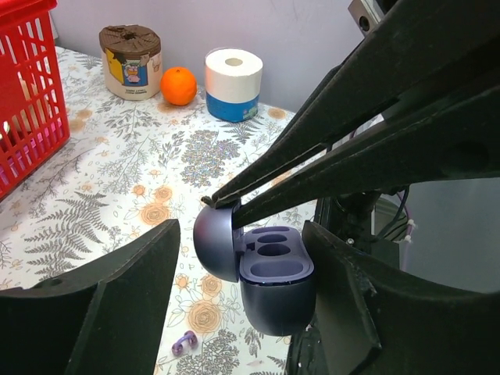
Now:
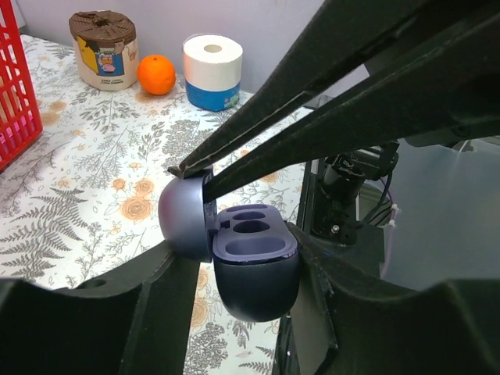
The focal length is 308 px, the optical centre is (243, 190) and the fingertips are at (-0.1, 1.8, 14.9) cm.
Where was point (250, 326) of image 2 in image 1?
[262, 335]
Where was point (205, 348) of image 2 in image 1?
[217, 354]
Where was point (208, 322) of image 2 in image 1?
[221, 329]
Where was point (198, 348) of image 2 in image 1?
[210, 354]
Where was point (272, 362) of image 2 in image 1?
[283, 373]
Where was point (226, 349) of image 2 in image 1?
[238, 357]
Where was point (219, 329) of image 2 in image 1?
[232, 336]
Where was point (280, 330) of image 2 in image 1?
[292, 341]
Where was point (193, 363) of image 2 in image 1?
[205, 369]
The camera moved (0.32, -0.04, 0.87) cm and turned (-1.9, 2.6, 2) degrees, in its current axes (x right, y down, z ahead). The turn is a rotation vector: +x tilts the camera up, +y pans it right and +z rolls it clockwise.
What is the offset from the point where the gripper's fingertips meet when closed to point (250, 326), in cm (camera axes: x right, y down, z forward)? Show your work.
In image 1: (262, 335)
Lens distortion: small
Without the rotation = (262, 335) rotated by (1.9, -2.6, -2) degrees = (253, 322)
Parallax in y = 322 − 326 = -4 px, too small to triangulate
Depth by eye ≈ 36.5 cm
Right of the camera = (x − centre x) × depth / focal length = (250 − 243) × 36.5 / 308 = 0.8 cm
Down from the camera = (y − centre y) × depth / focal length = (326 − 190) × 36.5 / 308 = 16.1 cm
From the fingertips = (right, down, depth) − fingertips = (0.8, 16.1, 36.5) − (-0.1, 1.8, 14.9) = (0.9, 14.3, 21.6) cm
Would the fingertips close on that exact spot? no
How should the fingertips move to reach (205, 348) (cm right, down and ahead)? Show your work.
In image 1: (217, 354)
Lens distortion: small
Without the rotation = (217, 354) rotated by (1.9, -2.6, -2) degrees = (209, 343)
Parallax in y = 343 − 348 = -5 px, too small to triangulate
Depth by eye ≈ 34.3 cm
Right of the camera ≈ -4.4 cm
Down from the camera ≈ 17.8 cm
From the fingertips = (right, down, depth) − fingertips = (-4.4, 17.8, 34.3) − (-0.1, 1.8, 14.9) = (-4.3, 16.0, 19.4) cm
Would the fingertips close on that exact spot? no
